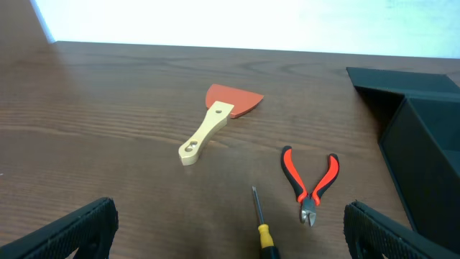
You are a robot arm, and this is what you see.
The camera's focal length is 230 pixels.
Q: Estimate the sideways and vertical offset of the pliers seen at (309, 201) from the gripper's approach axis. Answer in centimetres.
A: It's 8.5 cm to the right and 10.8 cm down in the gripper's frame.
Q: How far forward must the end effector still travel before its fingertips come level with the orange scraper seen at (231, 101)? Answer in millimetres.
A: 297 mm.
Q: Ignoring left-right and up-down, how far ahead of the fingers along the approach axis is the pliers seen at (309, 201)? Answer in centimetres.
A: Approximately 12.3 cm.
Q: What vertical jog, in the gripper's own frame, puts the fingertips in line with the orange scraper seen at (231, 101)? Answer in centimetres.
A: Shift 5.6 cm down.
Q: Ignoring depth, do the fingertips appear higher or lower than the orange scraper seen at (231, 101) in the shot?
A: In the shot, the fingertips appear lower than the orange scraper seen at (231, 101).
